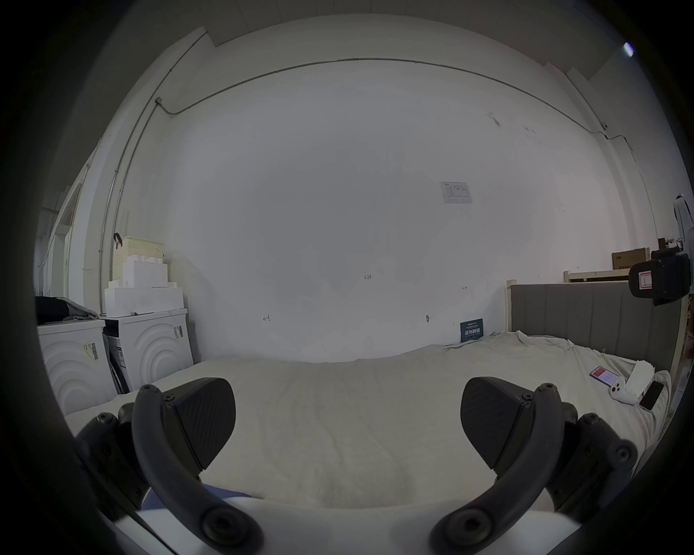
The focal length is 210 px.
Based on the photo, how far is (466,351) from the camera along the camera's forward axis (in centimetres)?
92.3

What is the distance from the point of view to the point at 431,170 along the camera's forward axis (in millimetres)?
1184

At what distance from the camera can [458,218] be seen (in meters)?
1.165

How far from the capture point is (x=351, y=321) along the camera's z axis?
116.2 centimetres

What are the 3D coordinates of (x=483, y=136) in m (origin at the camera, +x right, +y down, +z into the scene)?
(1.115, -1.168, 1.175)

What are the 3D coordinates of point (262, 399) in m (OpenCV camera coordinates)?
(-0.321, 0.456, 0.641)

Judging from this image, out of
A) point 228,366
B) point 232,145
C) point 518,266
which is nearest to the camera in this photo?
point 228,366

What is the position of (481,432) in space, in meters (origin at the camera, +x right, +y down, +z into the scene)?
(0.059, 0.068, 0.060)

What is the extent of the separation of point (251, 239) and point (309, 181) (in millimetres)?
532

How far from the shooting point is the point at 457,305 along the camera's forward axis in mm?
1142

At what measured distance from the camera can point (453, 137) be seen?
118.5 cm

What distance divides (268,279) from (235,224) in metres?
0.464

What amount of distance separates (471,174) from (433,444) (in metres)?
1.562

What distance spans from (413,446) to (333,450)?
19.7cm

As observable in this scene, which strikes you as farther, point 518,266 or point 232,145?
point 232,145

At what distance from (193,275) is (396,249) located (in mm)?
1422

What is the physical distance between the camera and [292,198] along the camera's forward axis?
121.6cm

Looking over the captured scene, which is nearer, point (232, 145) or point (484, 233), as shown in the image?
point (484, 233)

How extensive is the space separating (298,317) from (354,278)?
0.408 meters

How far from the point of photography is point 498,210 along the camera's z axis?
1153 millimetres

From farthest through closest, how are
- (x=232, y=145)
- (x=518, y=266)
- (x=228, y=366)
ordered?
(x=232, y=145)
(x=518, y=266)
(x=228, y=366)

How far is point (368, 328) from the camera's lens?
115.5cm

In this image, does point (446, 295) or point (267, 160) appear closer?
point (446, 295)
